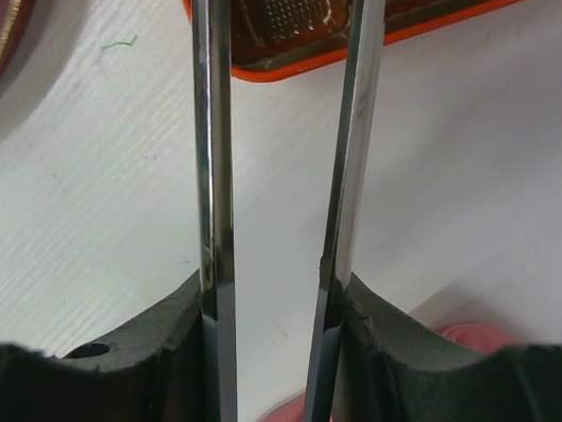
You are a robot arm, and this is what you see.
What distance is point <544, 201> from the camera at? In inches, please. Number only. 8.2
is point <80, 105> more distant from the lens than point <306, 352>
Return a boolean. False
How far away does point <48, 64> sit from the point where this was shot? In inches, please. Number only. 7.8
Less than 4 inches from the camera: is that where point <264, 225> is? Return a boolean. False
Say the depth of point <440, 169>. In inches, please. Number only. 8.1
Depth of point <429, 232> from the viewer? In inches, please. Number only. 8.6
